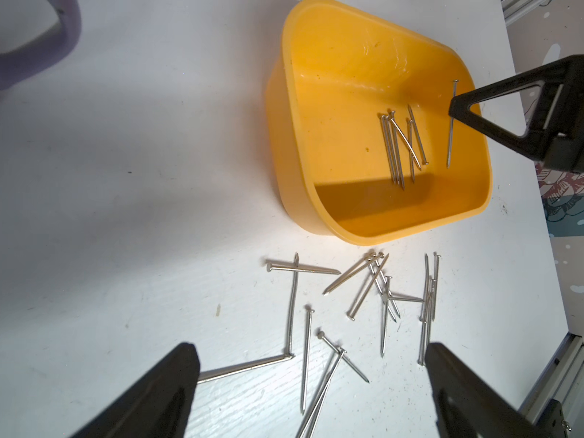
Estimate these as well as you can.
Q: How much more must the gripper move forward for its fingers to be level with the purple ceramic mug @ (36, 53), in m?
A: Looks like 0.060 m.
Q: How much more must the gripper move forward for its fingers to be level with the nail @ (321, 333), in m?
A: Looks like 0.080 m.
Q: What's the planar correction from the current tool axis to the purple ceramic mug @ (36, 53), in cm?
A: It's 11.8 cm left and 9.8 cm up in the gripper's frame.
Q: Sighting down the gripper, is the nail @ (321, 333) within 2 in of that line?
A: No.
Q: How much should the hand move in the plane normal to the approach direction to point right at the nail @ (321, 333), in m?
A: The alignment correction needed for the nail @ (321, 333) in the gripper's frame is 0.006 m right and 0.090 m down.
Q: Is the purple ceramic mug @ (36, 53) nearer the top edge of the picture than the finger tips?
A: Yes.
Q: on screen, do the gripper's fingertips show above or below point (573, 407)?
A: The gripper's fingertips appear above point (573, 407) in the shot.
